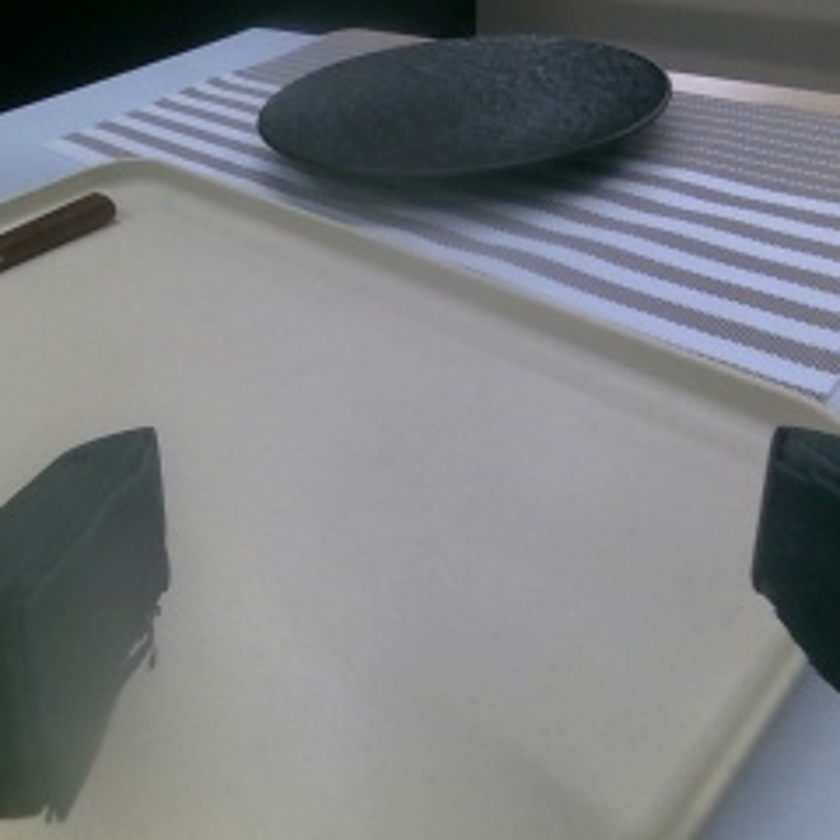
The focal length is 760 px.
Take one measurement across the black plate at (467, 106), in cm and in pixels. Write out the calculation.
Real span ≈ 20.1 cm
Edges: (259, 125), (671, 87)
Span in pixels = √((671 − 259)² + (125 − 87)²) = 414 px
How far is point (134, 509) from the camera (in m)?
0.08
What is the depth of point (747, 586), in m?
0.17
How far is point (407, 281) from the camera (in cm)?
28.1
